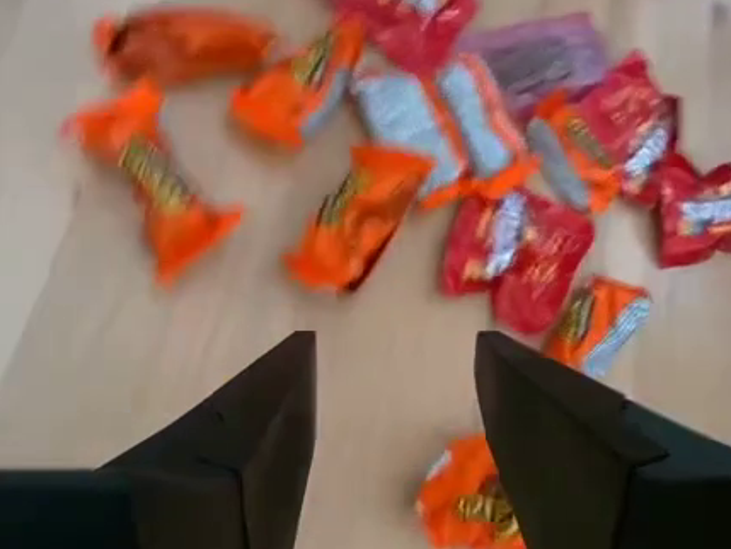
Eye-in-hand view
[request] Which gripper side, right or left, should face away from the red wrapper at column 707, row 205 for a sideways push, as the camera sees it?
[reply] left
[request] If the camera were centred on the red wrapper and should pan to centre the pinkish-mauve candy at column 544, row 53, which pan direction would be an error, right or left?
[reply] right
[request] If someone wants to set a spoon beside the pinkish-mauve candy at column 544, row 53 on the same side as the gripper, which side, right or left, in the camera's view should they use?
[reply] left
